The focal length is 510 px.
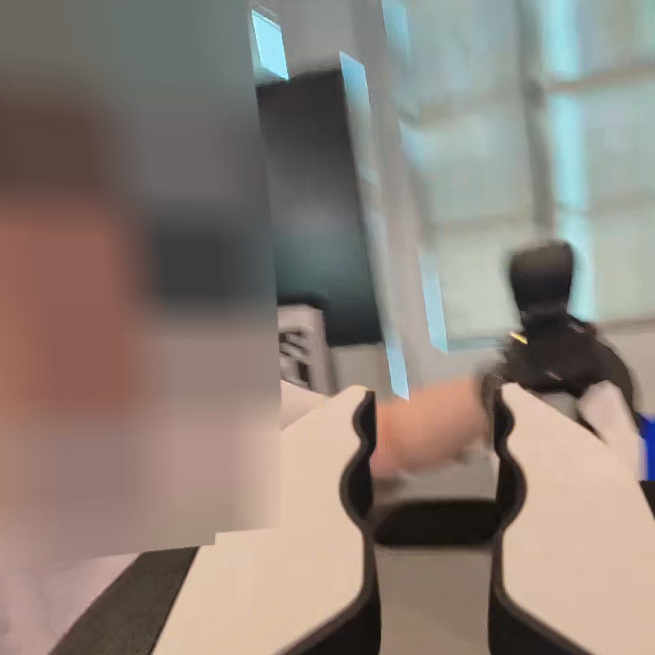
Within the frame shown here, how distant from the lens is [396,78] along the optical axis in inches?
123.44

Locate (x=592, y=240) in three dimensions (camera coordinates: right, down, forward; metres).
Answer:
(1.544, -0.502, 2.832)

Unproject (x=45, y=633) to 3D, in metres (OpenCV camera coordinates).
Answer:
(-0.200, 0.228, 0.398)

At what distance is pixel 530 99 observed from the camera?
2.934m

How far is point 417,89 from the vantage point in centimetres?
317.4

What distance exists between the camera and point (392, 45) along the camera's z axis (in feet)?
10.299

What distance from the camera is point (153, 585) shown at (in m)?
0.077

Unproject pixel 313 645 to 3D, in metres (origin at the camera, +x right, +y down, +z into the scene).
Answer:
(-0.002, 0.041, 0.063)

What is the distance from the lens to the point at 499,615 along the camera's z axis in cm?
6.4

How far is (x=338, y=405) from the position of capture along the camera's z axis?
0.388 feet

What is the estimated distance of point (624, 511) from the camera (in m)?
0.074

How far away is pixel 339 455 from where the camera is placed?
0.100 meters
